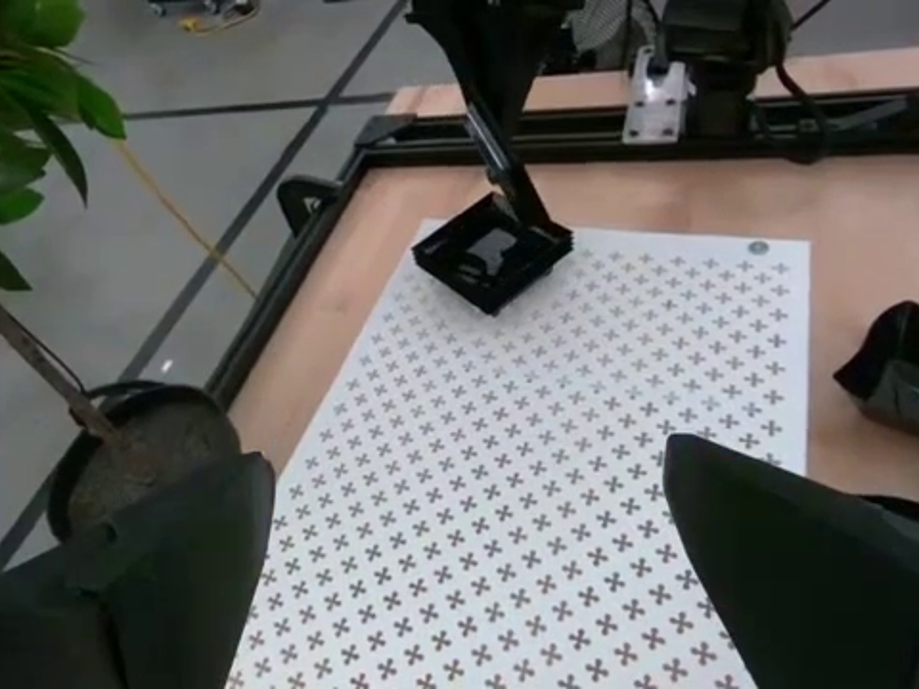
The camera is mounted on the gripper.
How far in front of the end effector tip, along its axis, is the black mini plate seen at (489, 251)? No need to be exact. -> 24 cm.
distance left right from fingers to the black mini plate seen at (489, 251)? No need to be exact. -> 3 cm right.
